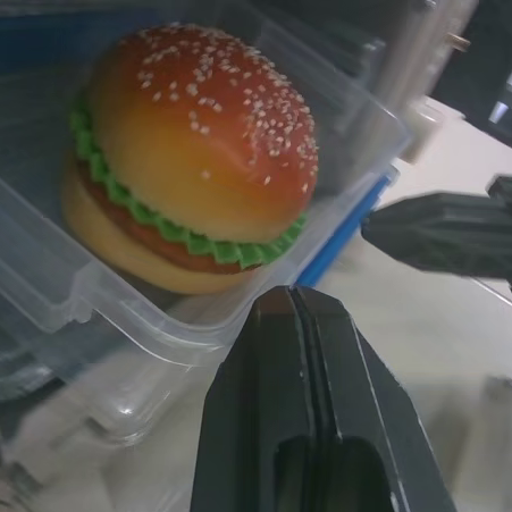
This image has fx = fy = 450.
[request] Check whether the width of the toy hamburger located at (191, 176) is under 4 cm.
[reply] no
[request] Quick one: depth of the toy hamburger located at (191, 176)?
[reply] Roughly 0.147 m.
